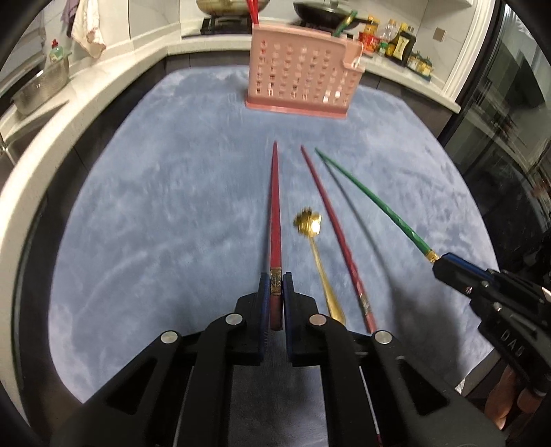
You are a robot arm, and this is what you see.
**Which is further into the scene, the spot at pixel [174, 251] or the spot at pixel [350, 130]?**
The spot at pixel [350, 130].

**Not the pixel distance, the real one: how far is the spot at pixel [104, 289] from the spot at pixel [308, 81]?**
38.2 centimeters.

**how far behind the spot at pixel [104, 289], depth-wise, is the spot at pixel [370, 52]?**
59.7 centimeters.

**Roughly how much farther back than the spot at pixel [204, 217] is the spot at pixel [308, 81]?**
7.1 centimeters.

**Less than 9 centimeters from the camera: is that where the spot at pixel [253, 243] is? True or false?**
False.

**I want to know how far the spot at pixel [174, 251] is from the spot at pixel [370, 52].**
122.1 centimeters.

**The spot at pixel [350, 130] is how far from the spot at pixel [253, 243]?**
26.7 centimeters.

